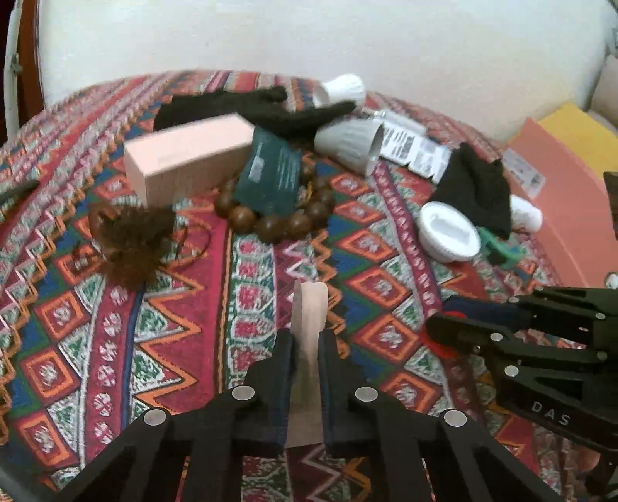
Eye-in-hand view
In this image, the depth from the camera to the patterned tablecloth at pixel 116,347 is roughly 0.11 meters.
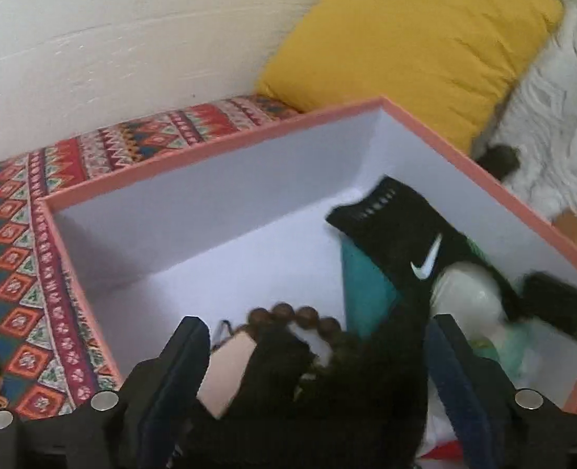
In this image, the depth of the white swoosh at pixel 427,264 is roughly 0.31 meters.
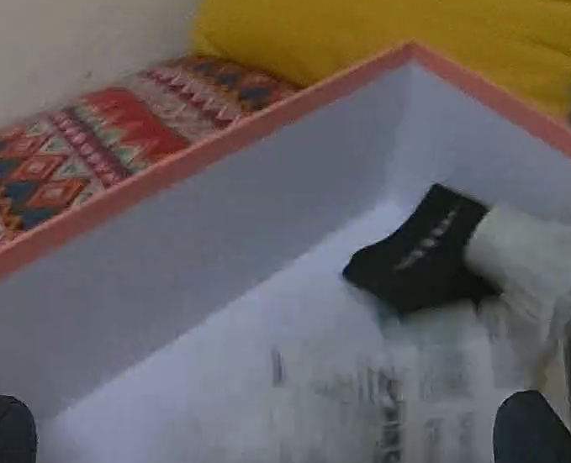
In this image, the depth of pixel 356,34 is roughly 0.47 meters.
